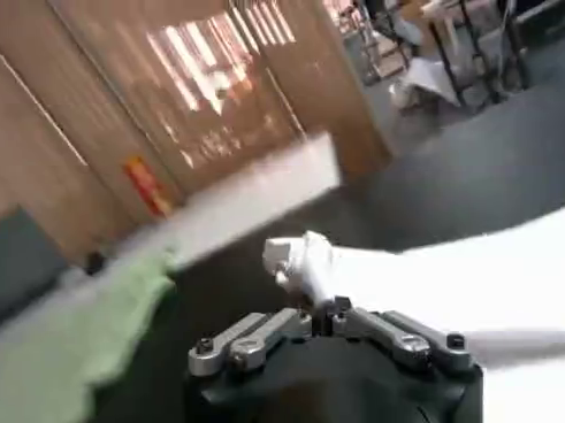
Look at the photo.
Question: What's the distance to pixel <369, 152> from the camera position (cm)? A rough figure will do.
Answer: 107

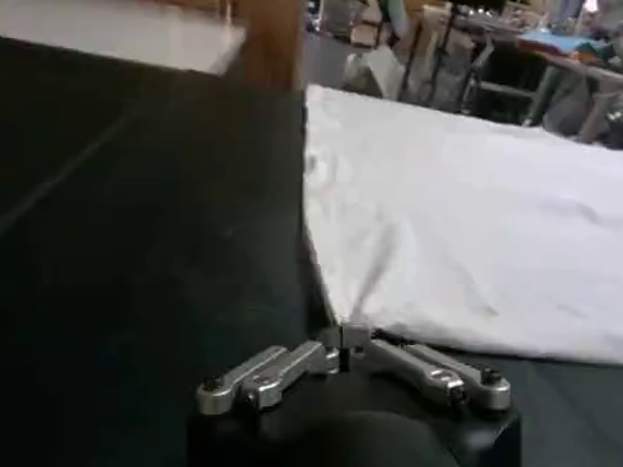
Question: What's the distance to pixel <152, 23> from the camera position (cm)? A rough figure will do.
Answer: 85

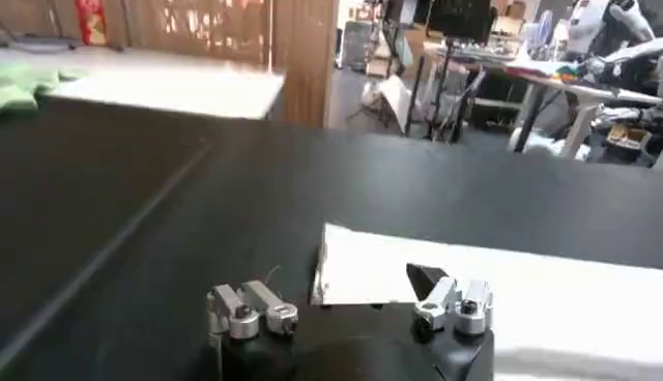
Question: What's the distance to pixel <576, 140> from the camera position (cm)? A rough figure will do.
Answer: 164

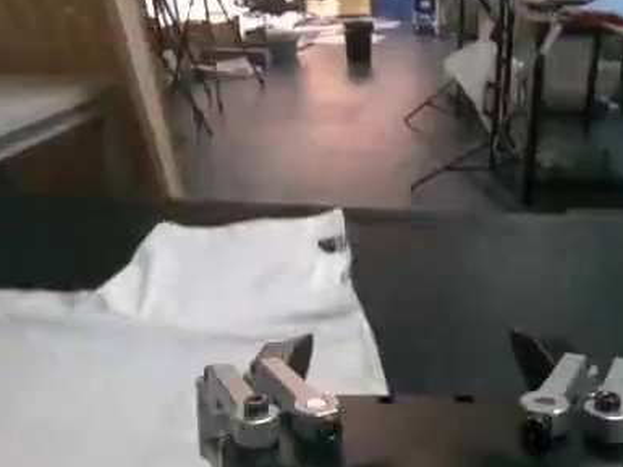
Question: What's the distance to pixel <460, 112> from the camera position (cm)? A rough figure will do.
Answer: 333

